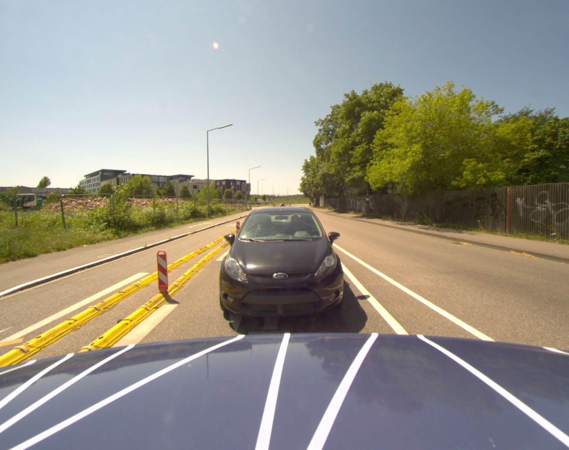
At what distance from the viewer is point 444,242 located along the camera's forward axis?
439 inches

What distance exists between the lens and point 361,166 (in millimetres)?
22012

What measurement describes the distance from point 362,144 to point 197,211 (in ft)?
52.5

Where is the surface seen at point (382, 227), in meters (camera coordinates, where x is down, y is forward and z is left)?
(0.13, 17.05, -6.43)

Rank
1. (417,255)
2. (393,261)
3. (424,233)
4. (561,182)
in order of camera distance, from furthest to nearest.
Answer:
(561,182) → (424,233) → (417,255) → (393,261)

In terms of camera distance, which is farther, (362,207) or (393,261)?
(362,207)

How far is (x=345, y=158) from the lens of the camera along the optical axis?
2462 centimetres

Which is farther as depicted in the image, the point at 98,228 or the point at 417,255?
the point at 98,228

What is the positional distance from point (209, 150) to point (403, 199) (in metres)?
17.4

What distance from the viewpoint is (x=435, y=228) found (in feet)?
48.0

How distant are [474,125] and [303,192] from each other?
54.7 metres

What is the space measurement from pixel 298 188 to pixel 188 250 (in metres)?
57.3

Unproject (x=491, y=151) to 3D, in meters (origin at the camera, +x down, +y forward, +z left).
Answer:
(-3.89, 13.24, -10.88)

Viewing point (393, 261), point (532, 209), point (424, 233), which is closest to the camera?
point (393, 261)

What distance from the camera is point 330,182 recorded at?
117 ft

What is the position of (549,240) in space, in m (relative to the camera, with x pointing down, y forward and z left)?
(0.55, 9.26, -9.50)

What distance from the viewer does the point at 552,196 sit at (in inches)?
356

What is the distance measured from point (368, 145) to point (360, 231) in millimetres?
9903

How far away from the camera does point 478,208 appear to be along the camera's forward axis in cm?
1232

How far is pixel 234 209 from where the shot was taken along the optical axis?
3711 cm

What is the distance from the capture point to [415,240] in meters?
11.6

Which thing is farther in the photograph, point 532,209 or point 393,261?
point 532,209

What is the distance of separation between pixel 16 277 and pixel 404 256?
396 inches
